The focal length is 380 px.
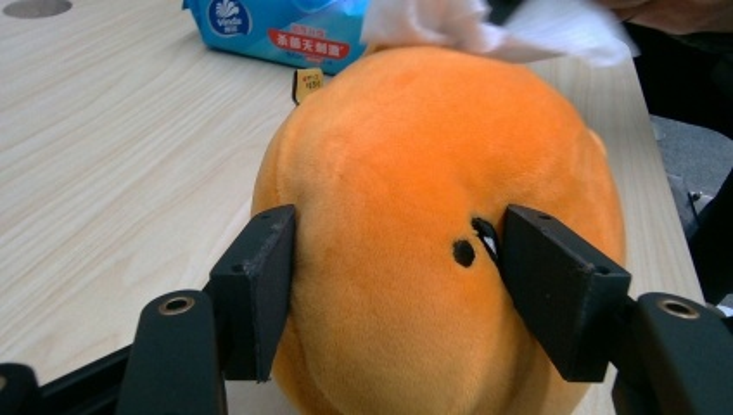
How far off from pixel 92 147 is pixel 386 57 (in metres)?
0.194

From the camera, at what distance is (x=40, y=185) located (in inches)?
7.44

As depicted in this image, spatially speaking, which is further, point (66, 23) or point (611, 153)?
point (66, 23)

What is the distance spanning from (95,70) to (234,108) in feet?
0.365

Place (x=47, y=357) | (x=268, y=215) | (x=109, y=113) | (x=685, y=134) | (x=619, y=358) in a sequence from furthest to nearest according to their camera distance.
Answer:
(x=685, y=134) > (x=109, y=113) > (x=47, y=357) > (x=268, y=215) > (x=619, y=358)

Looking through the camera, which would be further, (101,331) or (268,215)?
(101,331)

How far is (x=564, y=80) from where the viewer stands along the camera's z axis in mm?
319

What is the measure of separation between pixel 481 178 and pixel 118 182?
0.621ft

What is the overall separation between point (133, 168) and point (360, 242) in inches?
7.01

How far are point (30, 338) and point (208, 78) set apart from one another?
0.193 meters

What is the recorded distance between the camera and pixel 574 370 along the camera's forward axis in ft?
0.224

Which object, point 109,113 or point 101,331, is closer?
point 101,331

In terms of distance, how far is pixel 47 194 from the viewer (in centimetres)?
18.5

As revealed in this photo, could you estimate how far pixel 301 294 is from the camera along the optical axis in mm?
80

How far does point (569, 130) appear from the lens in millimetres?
99

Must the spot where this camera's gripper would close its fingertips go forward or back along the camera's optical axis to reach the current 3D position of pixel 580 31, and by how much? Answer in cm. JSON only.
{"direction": "forward", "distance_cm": 3.0}

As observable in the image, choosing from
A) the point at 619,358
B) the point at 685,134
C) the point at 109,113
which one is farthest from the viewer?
the point at 685,134

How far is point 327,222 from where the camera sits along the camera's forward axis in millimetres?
82

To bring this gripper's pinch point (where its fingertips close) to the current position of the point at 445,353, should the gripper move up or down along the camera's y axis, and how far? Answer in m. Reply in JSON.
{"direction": "down", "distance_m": 0.022}

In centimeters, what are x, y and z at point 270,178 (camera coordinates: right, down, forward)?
(-2.5, -0.7, 9.8)

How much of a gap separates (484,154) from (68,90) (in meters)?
0.281

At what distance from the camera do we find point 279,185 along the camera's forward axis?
0.094m

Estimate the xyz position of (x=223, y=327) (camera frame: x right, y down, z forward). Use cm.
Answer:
(-2.3, 2.0, 6.2)

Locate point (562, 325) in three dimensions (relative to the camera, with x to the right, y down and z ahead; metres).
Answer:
(0.038, 0.023, 0.071)

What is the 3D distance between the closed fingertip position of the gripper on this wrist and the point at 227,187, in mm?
121

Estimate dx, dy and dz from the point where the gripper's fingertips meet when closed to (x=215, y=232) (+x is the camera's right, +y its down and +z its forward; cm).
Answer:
(-8.2, 0.6, 6.6)

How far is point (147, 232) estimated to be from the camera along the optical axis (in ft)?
0.575
